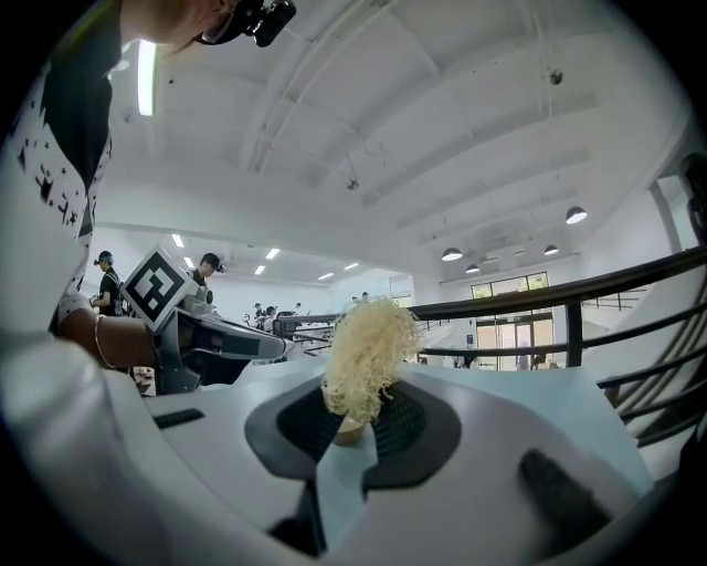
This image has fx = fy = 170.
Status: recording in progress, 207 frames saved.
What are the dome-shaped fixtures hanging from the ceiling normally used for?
Lighting the room
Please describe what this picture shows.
A fisheye view of a bright white hall shows a gripper holding a pale, curly, stringy bundle near a dark railing, with a person's arm beside a device on the left and other people in the background.
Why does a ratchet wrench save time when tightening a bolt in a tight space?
It turns the bolt in one direction and swings back freely, so you don't have to lift it off and reposition it.
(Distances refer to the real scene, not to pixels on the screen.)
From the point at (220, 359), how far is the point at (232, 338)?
0.04 metres
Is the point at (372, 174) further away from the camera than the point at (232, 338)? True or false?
True
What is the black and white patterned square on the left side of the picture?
A fiducial marker
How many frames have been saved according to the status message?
The status message says 207 frames have been saved.
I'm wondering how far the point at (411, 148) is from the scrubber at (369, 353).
3.59 metres
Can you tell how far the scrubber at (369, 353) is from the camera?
0.08 metres
